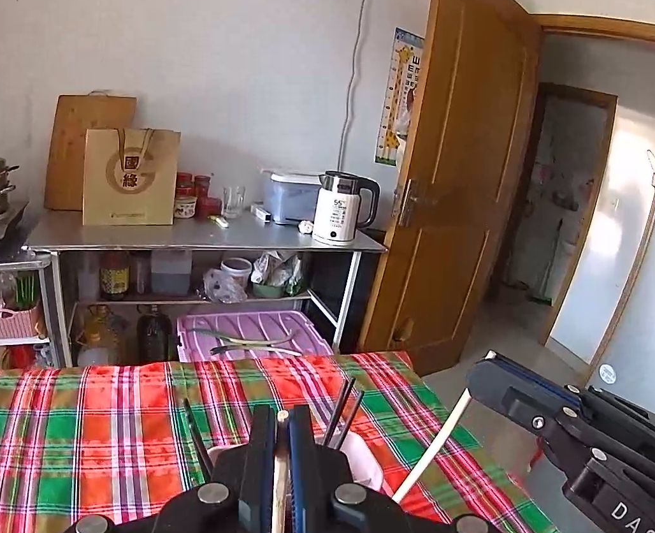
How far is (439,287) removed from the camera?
174.7 centimetres

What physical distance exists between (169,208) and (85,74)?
2.141 ft

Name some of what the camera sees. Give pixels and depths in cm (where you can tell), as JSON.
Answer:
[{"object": "wooden chopstick", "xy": [278, 512]}, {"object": "white holder", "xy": [362, 458], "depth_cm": 33.1}, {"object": "plaid tablecloth", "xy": [85, 442], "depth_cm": 39.2}]

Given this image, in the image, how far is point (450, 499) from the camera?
43.8 centimetres

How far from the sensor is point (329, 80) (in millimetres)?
1562

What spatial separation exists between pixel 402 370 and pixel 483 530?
27.08 inches

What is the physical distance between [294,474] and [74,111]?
4.986 feet

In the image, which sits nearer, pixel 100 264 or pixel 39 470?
pixel 39 470

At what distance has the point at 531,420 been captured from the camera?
0.133 meters

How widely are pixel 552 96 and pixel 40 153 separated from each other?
11.722 feet

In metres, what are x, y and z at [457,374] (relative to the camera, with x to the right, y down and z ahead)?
(0.750, 0.590, 2.079)

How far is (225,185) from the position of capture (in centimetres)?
153.4

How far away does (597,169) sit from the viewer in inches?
89.72

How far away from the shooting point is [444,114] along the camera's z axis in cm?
135.5

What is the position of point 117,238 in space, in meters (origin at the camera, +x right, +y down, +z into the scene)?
(-0.618, -0.097, 1.047)

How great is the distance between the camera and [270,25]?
4.486 ft

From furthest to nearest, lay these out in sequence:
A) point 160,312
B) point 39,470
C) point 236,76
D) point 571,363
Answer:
point 571,363
point 160,312
point 236,76
point 39,470

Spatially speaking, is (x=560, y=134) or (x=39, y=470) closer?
(x=39, y=470)
